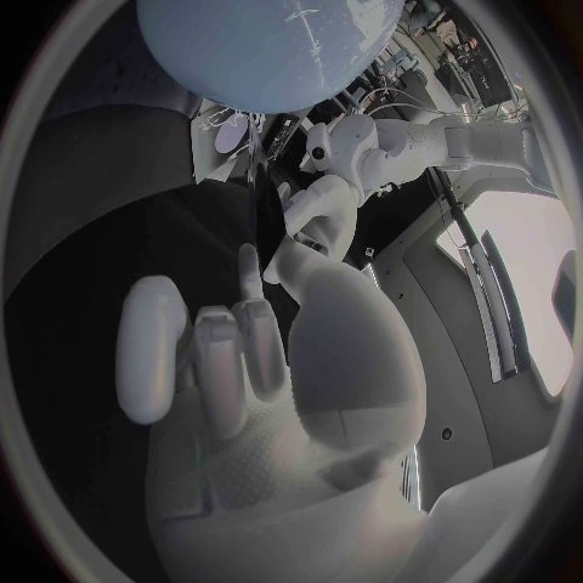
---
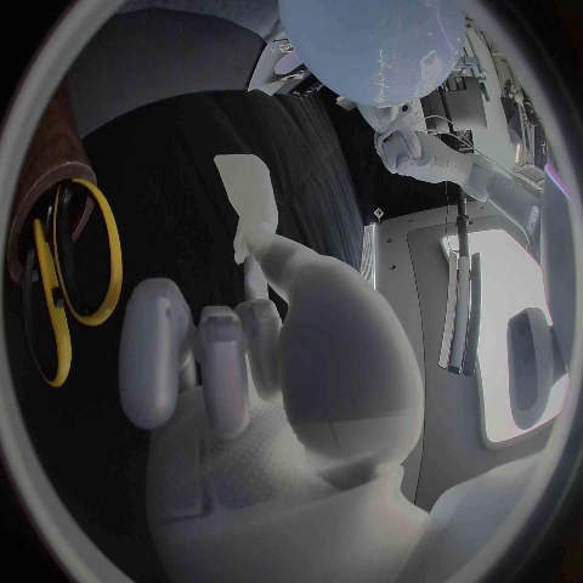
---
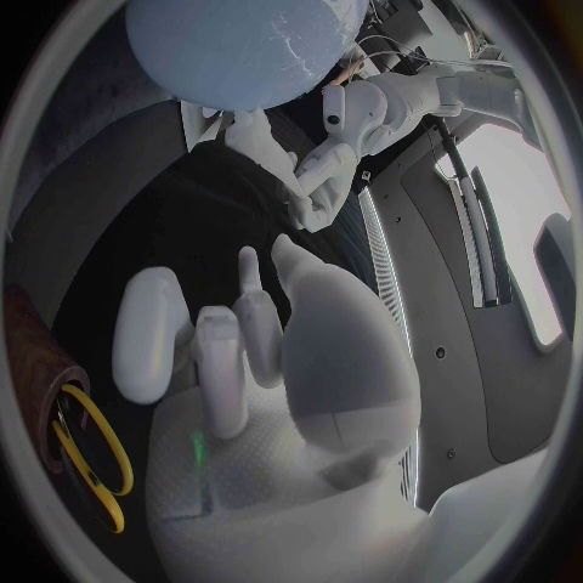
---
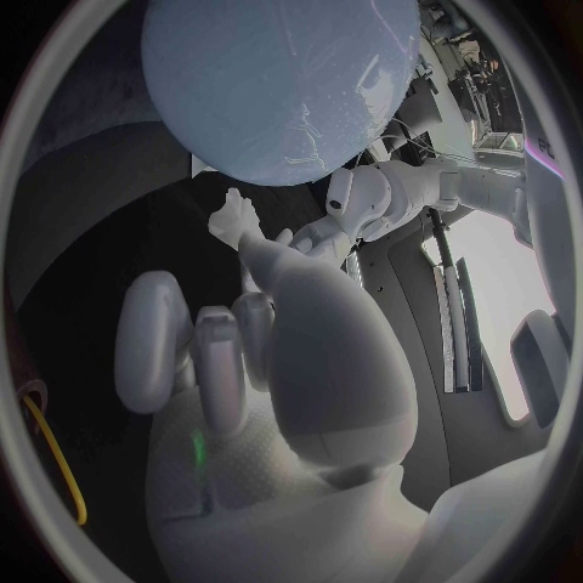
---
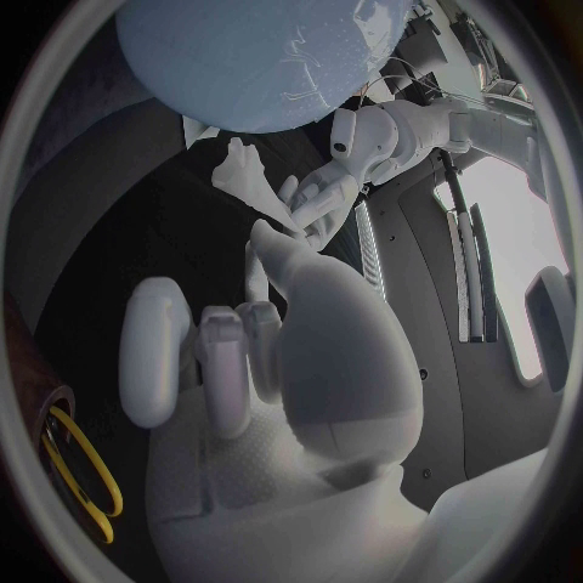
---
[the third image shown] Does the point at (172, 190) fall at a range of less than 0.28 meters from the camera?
No.
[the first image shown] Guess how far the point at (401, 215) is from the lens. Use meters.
It's about 2.09 meters away.
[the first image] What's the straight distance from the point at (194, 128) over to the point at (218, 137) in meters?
roughly 0.08 meters
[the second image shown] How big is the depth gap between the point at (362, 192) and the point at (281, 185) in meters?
Around 1.52 meters deeper.
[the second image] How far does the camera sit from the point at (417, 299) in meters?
It's about 1.38 meters away.
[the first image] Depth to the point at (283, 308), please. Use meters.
Maybe 0.89 meters.
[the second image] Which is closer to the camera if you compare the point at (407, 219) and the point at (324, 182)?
the point at (324, 182)
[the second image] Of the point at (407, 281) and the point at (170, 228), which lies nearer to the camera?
Pretty sure it's the point at (170, 228).
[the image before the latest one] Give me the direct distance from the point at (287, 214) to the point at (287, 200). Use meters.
It's about 0.19 meters.
